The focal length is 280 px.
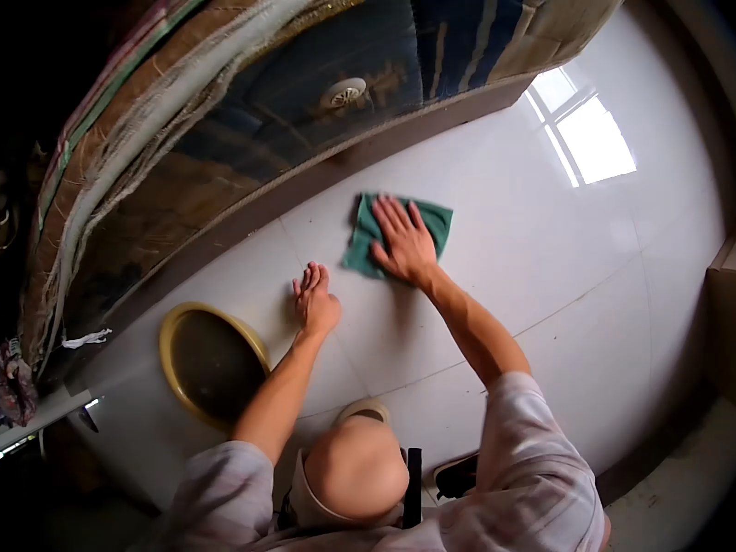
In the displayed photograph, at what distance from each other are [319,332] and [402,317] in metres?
0.181

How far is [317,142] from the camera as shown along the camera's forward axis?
0.832 feet

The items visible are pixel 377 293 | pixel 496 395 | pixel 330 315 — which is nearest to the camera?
pixel 496 395

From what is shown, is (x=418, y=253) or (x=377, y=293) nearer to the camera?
(x=418, y=253)

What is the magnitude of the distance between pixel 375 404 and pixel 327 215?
43.3cm

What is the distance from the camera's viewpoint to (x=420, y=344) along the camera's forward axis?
58.3 centimetres

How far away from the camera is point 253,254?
0.608 metres

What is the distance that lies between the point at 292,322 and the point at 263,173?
41.1cm

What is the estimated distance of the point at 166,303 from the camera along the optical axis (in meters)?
0.667

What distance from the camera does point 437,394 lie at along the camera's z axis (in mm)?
599

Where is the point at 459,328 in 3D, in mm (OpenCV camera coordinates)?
(144, 83, 422)

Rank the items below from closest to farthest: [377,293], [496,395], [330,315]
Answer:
1. [496,395]
2. [330,315]
3. [377,293]

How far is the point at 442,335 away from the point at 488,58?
0.518 meters

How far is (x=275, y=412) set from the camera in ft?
1.096

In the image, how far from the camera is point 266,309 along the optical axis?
62.3cm

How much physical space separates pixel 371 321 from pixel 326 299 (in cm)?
12.3

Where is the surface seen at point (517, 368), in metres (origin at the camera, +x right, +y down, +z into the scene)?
(0.208, 0.130, 0.340)

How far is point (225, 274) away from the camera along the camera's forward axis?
0.624 metres

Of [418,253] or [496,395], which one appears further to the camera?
[418,253]

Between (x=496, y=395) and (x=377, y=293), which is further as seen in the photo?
(x=377, y=293)

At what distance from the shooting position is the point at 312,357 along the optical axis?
0.438 m

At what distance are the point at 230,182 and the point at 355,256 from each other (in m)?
0.342

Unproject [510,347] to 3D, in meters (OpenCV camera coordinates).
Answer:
(0.204, 0.104, 0.357)
